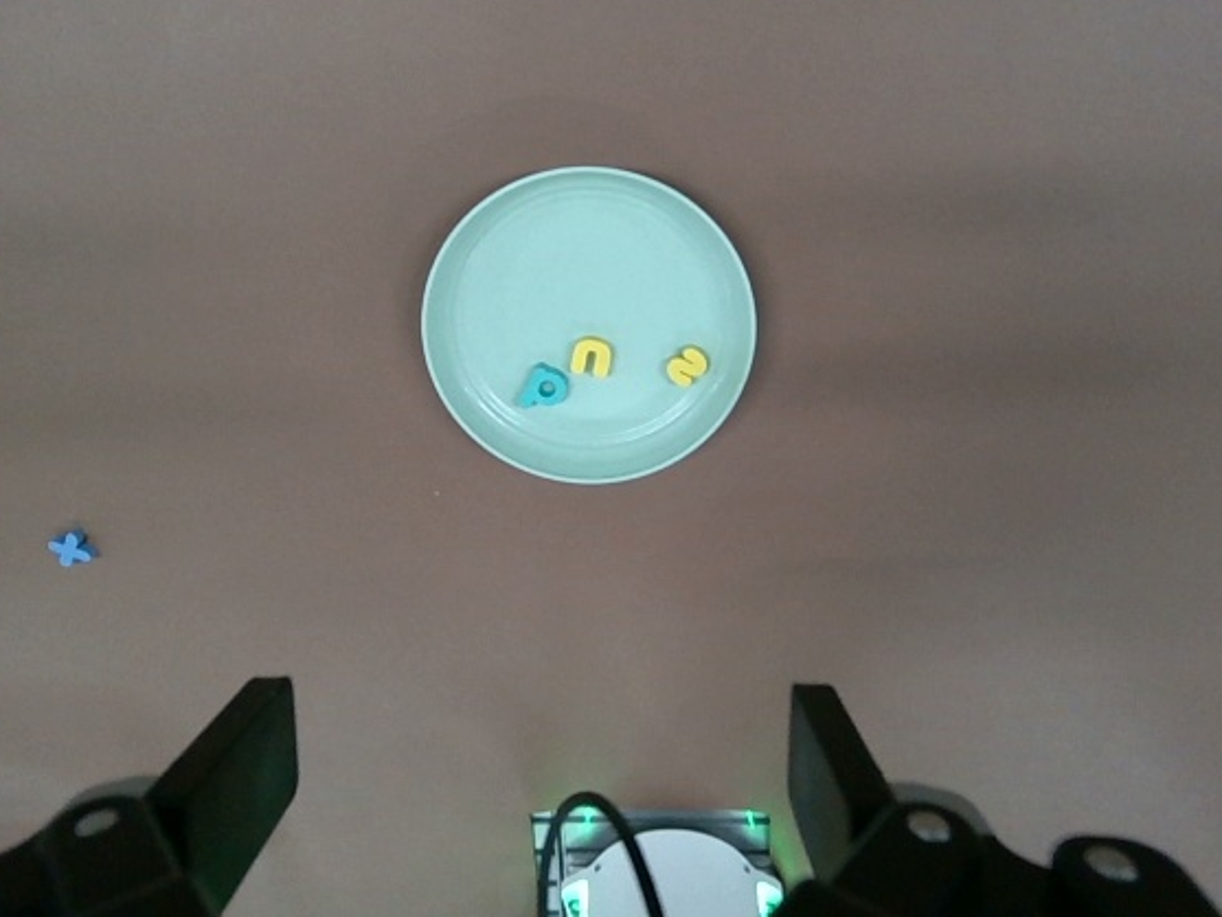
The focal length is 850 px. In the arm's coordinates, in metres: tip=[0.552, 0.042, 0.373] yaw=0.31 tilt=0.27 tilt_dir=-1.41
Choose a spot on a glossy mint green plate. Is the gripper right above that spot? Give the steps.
Glossy mint green plate: at (573, 253)
Where the gripper would land: (606, 262)
Error right in the picture ≈ -0.019 m
Error up in the picture ≈ 0.006 m
Picture right, in the arm's axes = (cos(yaw), sin(yaw)) = (cos(0.31), sin(0.31)) = (0.952, 0.305)
Picture up, in the arm's axes = (-sin(yaw), cos(yaw)) = (-0.305, 0.952)
Move = error right × picture right + error up × picture up = -0.019 × (0.952, 0.305) + 0.006 × (-0.305, 0.952) = (-0.020, 0.000) m
Goal = tip + move = (0.552, 0.042) + (-0.020, 0.000) = (0.532, 0.042) m
Length of the move = √((-0.020)² + 0.000²) = 0.02000 m
Lined up (within 0.02 m)? 0.02000 ≥ 0.02, so no
